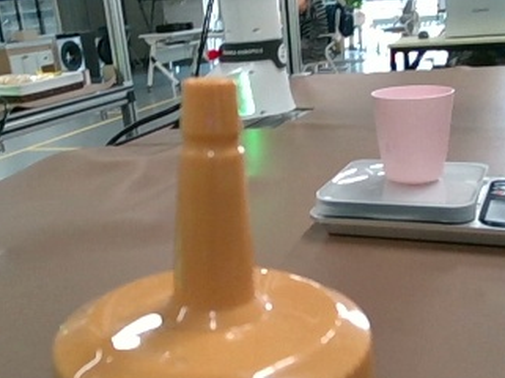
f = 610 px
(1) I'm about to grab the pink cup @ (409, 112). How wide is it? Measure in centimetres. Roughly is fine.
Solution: 6 cm
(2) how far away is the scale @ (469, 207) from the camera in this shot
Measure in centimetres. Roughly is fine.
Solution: 52 cm
